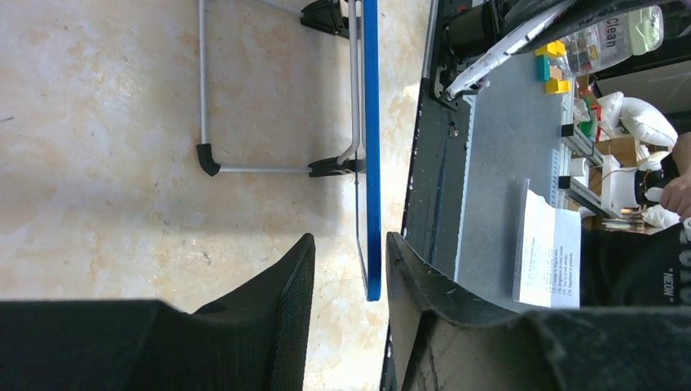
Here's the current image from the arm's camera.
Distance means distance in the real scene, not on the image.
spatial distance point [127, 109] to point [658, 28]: 94.9 centimeters
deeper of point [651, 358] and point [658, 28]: Point [658, 28]
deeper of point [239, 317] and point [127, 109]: Point [127, 109]
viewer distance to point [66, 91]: 21.8 centimeters
